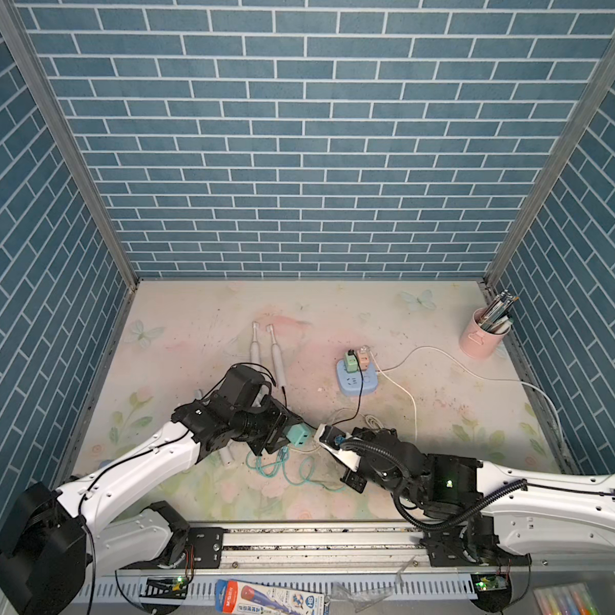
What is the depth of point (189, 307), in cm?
116.9
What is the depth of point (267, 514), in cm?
79.8
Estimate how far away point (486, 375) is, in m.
1.02
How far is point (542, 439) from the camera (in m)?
0.90
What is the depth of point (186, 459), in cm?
54.5
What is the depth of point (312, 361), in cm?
103.9
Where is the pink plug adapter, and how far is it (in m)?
(364, 352), 0.961 m
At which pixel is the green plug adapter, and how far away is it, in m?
(351, 365), 0.949 m
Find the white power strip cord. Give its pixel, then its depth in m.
(467, 365), 1.036 m
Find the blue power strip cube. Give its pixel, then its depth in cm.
(349, 383), 96.6 cm
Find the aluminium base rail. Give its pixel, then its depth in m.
(352, 562), 0.742 m
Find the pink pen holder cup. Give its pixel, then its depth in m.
(485, 329), 1.001 m
